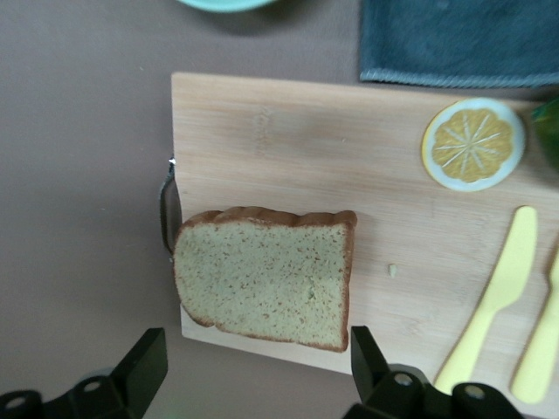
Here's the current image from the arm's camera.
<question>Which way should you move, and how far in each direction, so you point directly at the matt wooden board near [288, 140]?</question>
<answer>Right 1.7 cm; up 10.0 cm</answer>
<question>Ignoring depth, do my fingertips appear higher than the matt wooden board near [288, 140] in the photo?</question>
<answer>No</answer>
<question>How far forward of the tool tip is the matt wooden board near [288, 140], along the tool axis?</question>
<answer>8.5 cm</answer>
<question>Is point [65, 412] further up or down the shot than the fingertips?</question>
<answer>Down</answer>
